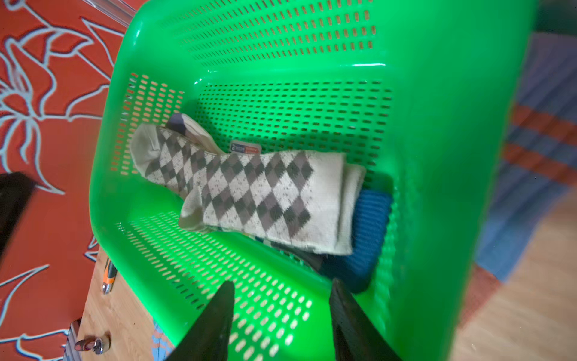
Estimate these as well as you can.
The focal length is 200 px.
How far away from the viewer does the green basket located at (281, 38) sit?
19.6 cm
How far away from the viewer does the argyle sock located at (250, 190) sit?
20.2 cm
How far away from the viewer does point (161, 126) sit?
29.3 cm
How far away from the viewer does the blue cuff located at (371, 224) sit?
15.0 cm
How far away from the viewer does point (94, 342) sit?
41.9 cm
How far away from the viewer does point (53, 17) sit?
39.5 cm
